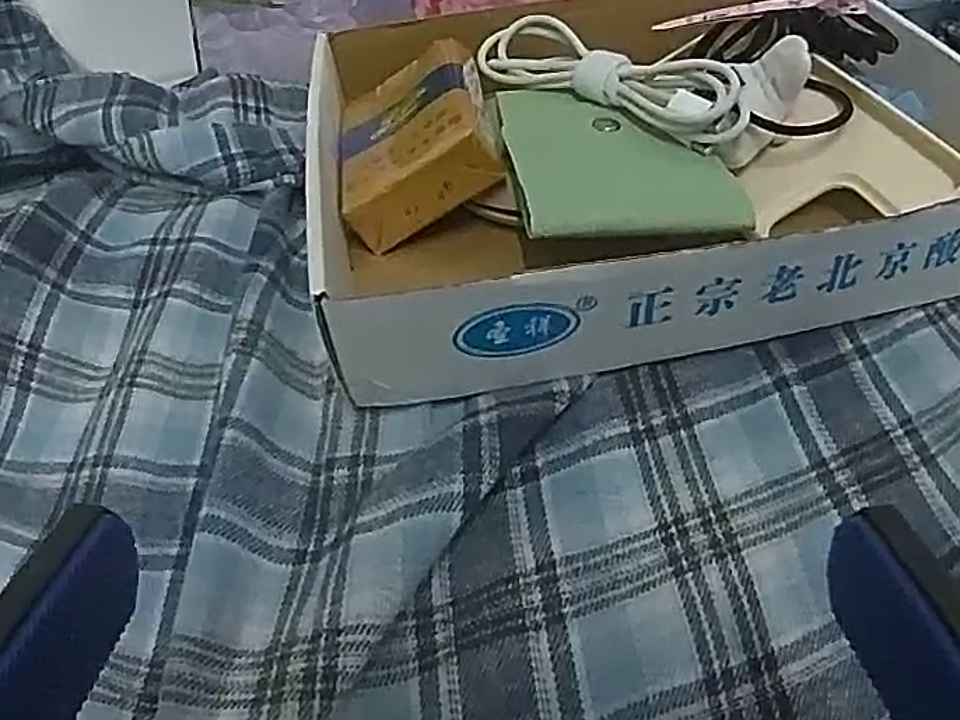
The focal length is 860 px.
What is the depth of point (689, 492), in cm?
19.6
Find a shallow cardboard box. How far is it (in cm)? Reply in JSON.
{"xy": [451, 314], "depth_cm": 20.7}
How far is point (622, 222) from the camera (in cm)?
24.7
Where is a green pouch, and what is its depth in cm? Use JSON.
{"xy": [591, 170], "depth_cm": 26.4}
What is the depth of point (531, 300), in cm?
20.8
